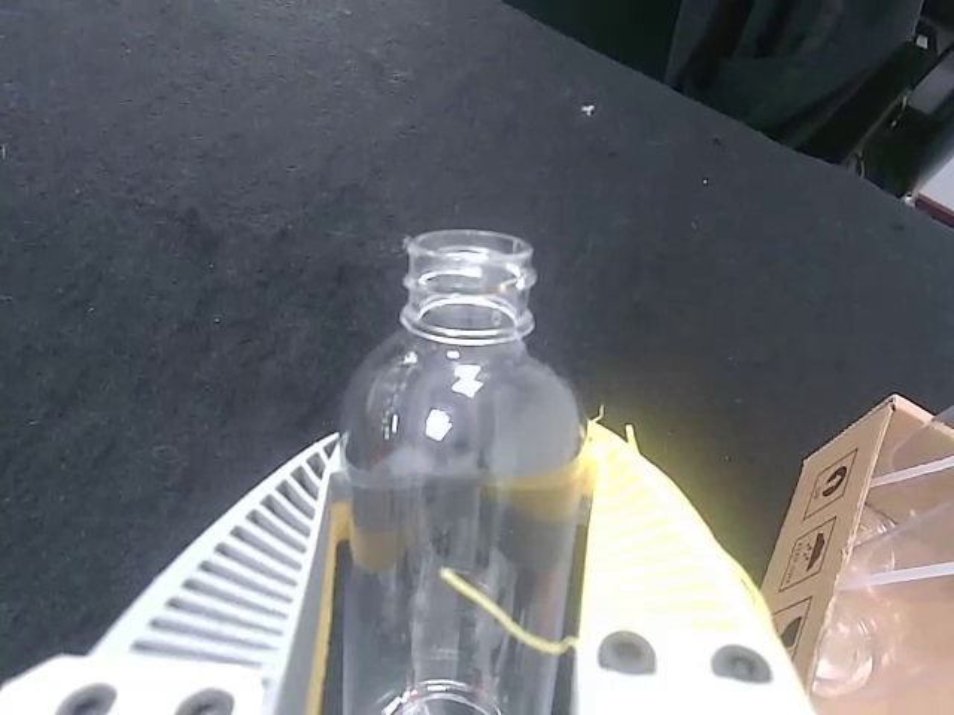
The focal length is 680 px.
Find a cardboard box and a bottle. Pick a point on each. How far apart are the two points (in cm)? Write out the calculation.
Cardboard box: at (816, 539), depth ≈ 22.9 cm
Bottle: at (492, 475), depth ≈ 10.3 cm
Offset across the image ≈ 12.3 cm
Depth offset = 22.9 - 10.3 = 12.6 cm
Total distance = √(offset across the image² + depth offset²) = √(12.3² + 12.6²) = 17.6 cm
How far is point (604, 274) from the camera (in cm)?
32.3
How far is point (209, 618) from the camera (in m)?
0.084
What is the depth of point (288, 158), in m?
0.330
